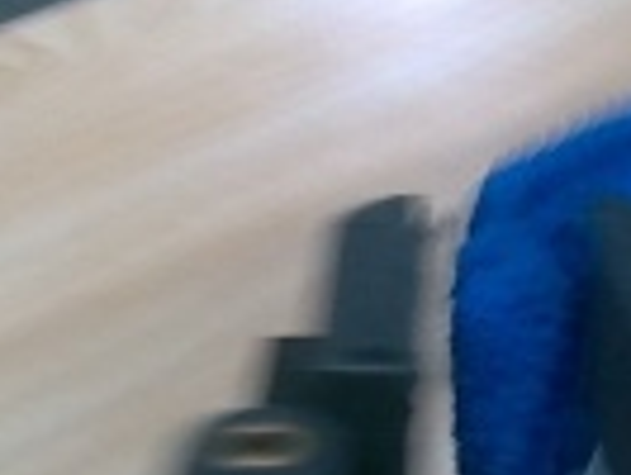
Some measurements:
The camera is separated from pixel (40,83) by 0.29 m.
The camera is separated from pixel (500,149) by 0.27 m.
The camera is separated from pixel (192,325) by 0.24 m.
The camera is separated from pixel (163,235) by 0.26 m.
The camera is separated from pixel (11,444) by 0.23 m.
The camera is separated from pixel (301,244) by 0.26 m.
